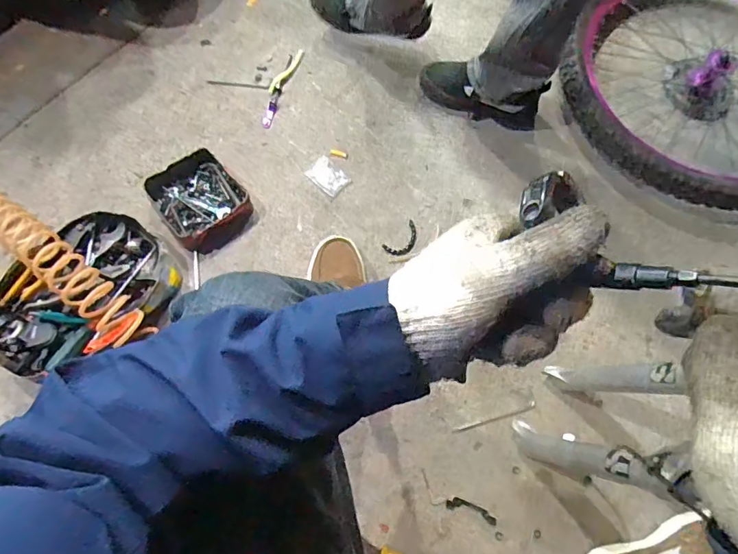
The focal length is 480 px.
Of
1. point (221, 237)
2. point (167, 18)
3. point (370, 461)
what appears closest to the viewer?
point (370, 461)

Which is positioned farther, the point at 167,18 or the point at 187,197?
the point at 167,18

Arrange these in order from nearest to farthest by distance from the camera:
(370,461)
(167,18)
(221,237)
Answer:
(370,461), (221,237), (167,18)

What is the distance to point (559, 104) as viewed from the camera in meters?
1.04

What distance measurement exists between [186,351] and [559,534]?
0.76 meters

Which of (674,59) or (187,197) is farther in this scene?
(674,59)

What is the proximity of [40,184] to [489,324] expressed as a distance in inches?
39.13

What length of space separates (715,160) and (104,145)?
3.983 ft

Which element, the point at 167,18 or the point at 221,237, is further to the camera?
the point at 167,18

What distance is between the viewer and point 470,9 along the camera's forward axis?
1.10m

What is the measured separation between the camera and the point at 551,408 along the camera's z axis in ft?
2.78

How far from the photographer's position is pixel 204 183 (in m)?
0.94

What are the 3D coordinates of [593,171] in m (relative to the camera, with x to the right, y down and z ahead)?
(0.464, -0.218, 1.001)

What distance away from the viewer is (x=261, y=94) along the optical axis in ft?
3.29

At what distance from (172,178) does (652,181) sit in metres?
0.94

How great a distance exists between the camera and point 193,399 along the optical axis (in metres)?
0.28

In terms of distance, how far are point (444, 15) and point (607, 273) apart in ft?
3.45

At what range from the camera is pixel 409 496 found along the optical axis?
0.81 m

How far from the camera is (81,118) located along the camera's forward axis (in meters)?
0.95

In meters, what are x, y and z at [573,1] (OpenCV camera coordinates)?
(0.342, -0.462, 0.810)

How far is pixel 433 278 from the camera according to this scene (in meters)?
0.27

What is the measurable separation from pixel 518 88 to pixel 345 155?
363mm

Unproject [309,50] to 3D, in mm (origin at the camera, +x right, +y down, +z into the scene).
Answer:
(-130, -498, 1064)
